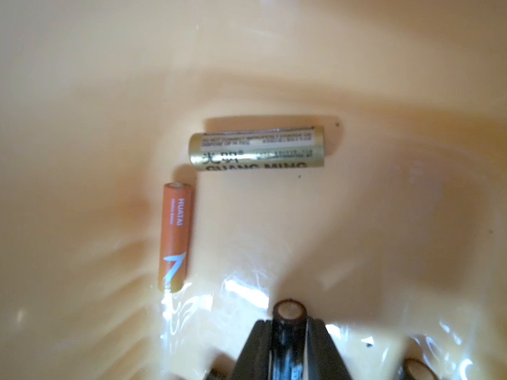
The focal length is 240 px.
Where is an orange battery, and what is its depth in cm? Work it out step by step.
Position in the image: (175, 236)
Edges: (173, 292), (179, 183)
Span in the image = sqrt((179 - 173)^2 + (292 - 183)^2) = 109 px
Physical span: about 4.5 cm
Distance = focal length * physical span / span in the image = 240 * 4.5 / 109 = 9.9 cm
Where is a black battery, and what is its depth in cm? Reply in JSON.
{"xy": [288, 338], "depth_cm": 8.3}
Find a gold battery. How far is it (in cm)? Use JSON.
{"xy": [257, 151], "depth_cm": 7.9}
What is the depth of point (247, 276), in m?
0.101
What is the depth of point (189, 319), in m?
0.110
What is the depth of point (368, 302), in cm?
9.6
